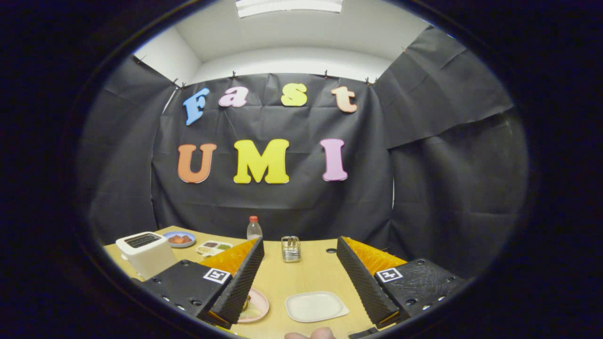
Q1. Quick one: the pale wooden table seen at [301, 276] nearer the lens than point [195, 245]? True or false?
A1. True.

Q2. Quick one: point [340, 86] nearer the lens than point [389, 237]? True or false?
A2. False.

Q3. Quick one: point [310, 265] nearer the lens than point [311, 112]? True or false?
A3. True.

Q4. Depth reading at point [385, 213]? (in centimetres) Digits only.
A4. 91.8

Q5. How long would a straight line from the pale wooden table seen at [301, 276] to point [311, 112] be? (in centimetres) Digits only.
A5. 109.7

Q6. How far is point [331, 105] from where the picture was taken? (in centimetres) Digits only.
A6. 103.0

